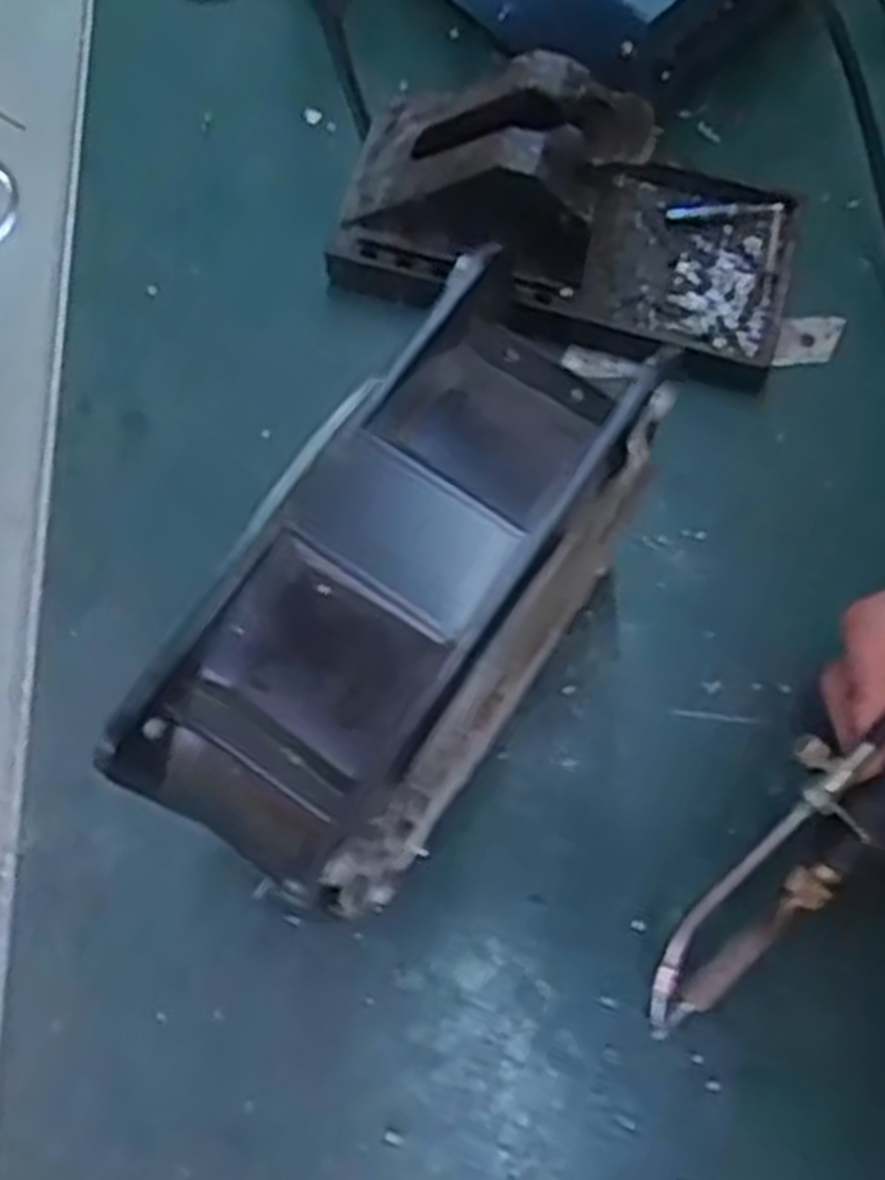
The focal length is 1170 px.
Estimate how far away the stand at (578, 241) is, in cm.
39.8
